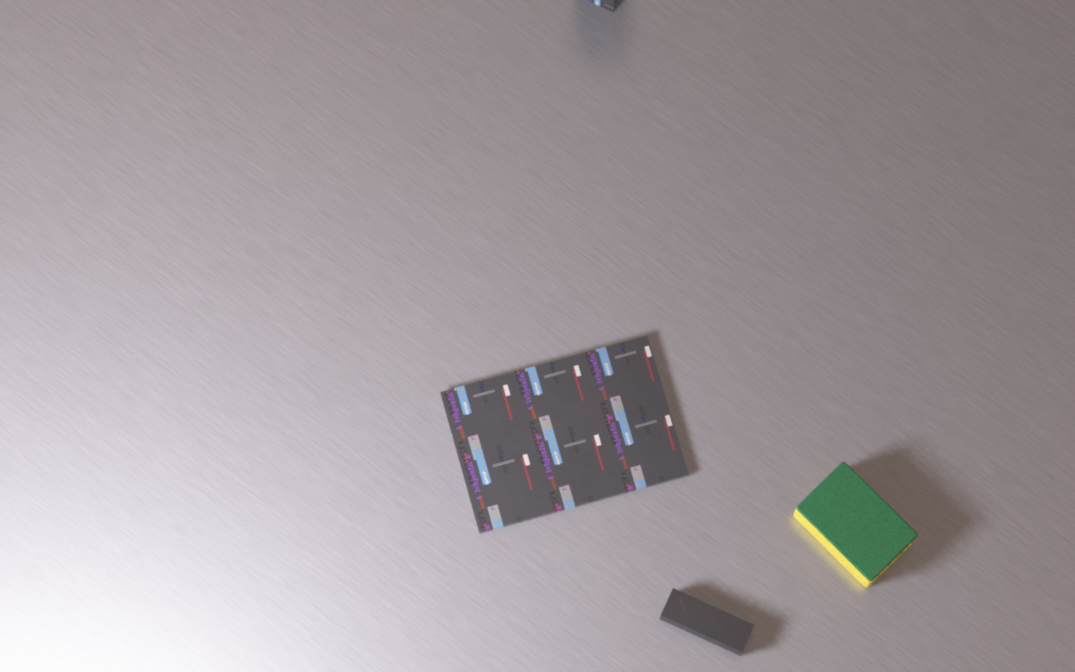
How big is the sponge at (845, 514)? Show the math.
Real span ≈ 9.5 cm
Opposite edges: (817, 486), (893, 562)
Apparent span = √((893 − 817)² + (562 − 486)²) = 107 px
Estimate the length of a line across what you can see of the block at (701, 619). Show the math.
Real span ≈ 7.8 cm
Opposite edges: (666, 603), (746, 640)
Apparent span = √((746 − 666)² + (640 − 603)²) = 88 px
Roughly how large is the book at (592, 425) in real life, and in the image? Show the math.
Real span ≈ 19.7 cm
Opposite edges: (460, 462), (668, 405)
Apparent span = √((668 − 460)² + (462 − 405)²) = 216 px
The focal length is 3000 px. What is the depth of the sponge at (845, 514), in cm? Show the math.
Depth = focal length × real span / apparent span = 3000 × 9.5 / 107 = 266.4 cm
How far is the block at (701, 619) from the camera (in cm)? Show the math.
Depth = focal length × real span / apparent span = 3000 × 7.8 / 88 = 265.9 cm
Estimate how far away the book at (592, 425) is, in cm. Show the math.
Depth = focal length × real span / apparent span = 3000 × 19.7 / 216 = 273.6 cm
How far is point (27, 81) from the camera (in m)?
2.823
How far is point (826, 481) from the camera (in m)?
2.685
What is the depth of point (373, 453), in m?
2.736
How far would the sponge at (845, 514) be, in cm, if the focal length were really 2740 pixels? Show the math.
Depth = focal length × real span / apparent span = 2740 × 9.5 / 107 = 243.3 cm
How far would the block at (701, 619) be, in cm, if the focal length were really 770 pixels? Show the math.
Depth = focal length × real span / apparent span = 770 × 7.8 / 88 = 68.2 cm
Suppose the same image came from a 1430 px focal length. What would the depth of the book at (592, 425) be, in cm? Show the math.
Depth = focal length × real span / apparent span = 1430 × 19.7 / 216 = 130.4 cm
